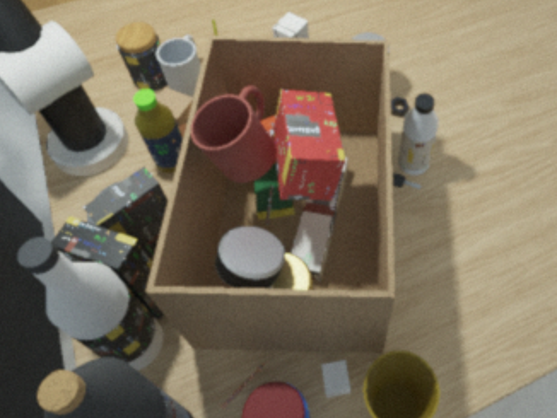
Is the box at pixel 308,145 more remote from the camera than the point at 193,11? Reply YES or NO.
NO
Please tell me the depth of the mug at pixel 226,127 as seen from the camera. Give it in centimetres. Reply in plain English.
The mug at pixel 226,127 has a depth from the camera of 77.0 cm.
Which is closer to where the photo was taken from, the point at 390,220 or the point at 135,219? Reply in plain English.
The point at 390,220 and the point at 135,219 differ in depth, and the closer of them is the point at 390,220.
